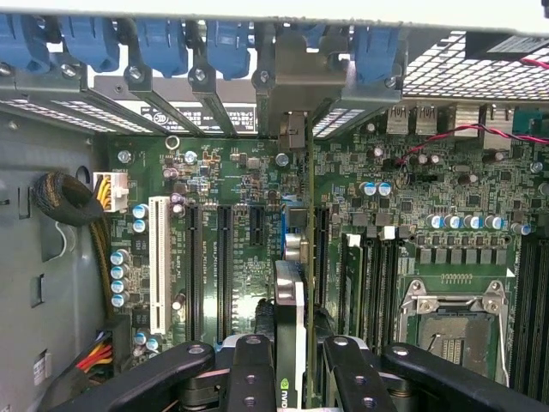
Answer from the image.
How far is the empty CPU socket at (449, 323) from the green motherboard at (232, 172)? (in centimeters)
17.9

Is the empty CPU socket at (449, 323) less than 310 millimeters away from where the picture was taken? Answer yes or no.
yes

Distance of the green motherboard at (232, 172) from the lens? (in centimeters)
21.7

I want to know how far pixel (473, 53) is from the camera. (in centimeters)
9.0

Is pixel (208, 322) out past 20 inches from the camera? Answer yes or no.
no

